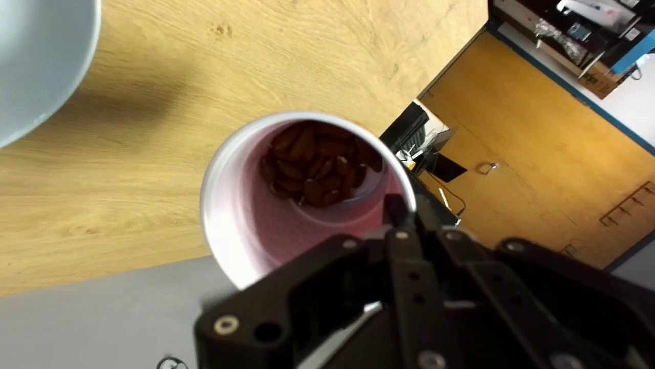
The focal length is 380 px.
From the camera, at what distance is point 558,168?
2.32 meters

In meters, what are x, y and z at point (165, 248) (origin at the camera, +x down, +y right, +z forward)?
(0.087, -0.228, 0.517)

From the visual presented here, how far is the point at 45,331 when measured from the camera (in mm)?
594

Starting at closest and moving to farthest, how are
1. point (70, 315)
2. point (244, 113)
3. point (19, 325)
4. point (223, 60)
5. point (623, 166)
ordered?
1. point (223, 60)
2. point (244, 113)
3. point (19, 325)
4. point (70, 315)
5. point (623, 166)

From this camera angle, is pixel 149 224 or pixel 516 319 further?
pixel 149 224

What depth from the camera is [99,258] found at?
1.424 ft

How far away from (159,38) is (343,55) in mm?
245

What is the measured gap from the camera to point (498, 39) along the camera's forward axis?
2430 millimetres

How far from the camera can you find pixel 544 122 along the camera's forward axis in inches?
91.77

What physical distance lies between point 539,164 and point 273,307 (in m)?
2.62

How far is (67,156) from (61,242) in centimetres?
11.7

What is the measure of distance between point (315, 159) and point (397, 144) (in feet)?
3.64

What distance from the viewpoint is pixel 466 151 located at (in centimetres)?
250.6

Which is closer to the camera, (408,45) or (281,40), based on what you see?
(281,40)

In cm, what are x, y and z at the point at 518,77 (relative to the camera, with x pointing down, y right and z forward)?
(-68.0, 118.6, 237.9)

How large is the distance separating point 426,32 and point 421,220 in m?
0.53

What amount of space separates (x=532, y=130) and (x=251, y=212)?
2.55m

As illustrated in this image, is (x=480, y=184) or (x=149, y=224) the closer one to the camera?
(x=149, y=224)

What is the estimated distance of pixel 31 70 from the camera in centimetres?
20.9

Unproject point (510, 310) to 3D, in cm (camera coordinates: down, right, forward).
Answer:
(2.8, 4.1, 8.5)

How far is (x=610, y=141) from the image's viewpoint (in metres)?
2.21

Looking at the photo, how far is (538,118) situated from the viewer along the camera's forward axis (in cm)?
234.4

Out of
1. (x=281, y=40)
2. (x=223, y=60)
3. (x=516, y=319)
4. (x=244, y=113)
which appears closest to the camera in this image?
(x=516, y=319)
